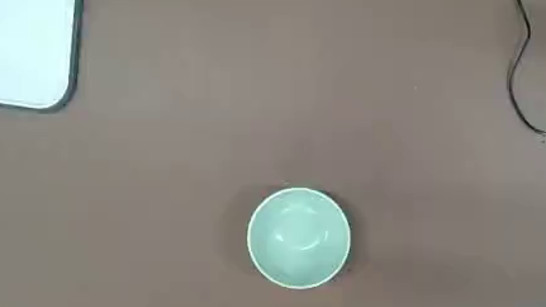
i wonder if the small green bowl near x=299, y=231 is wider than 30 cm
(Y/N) N.
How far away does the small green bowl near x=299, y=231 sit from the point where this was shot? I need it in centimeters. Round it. 62 cm, roughly.
